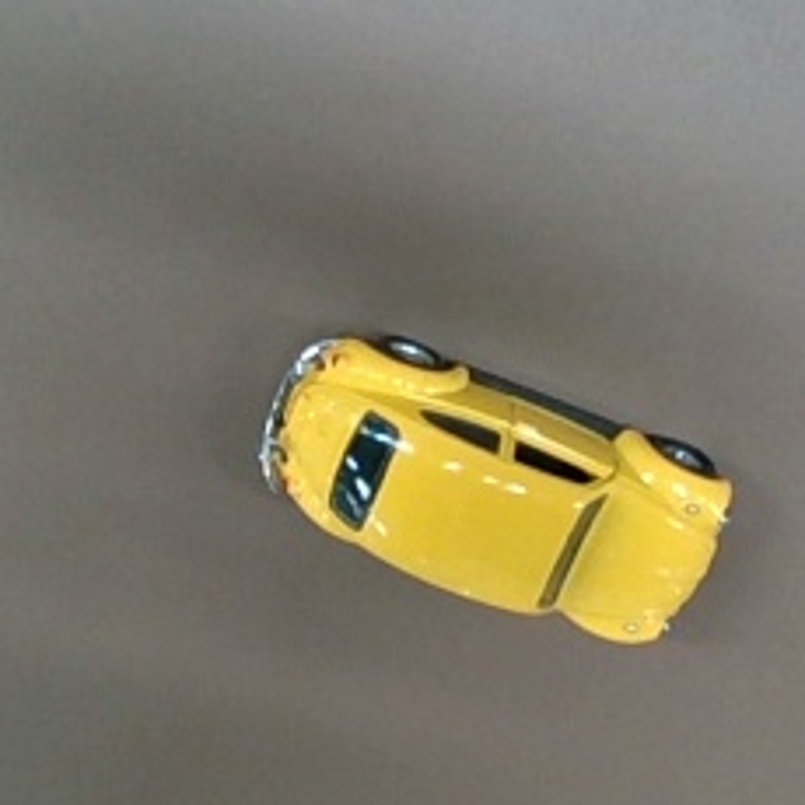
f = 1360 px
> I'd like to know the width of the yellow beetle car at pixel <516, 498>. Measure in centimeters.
4.8 cm
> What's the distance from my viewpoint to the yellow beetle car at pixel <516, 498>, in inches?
11.3 in
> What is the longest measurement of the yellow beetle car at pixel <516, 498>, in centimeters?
10.4 cm
